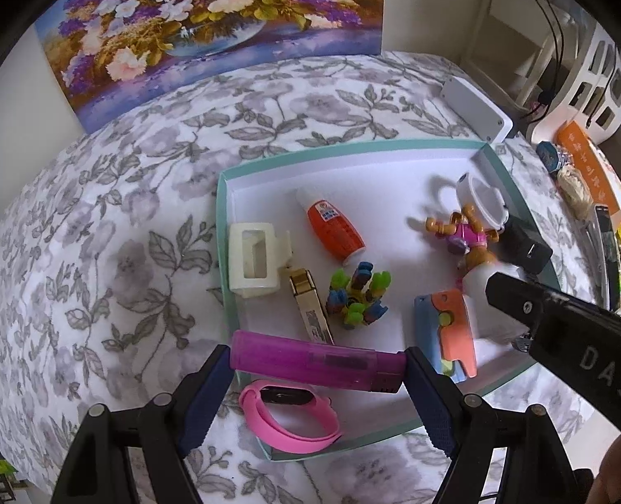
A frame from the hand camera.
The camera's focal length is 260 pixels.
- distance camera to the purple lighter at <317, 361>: 10 centimetres
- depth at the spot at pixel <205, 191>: 23 centimetres
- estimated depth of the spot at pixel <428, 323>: 16 centimetres
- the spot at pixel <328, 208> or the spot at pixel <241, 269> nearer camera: The spot at pixel <241, 269>
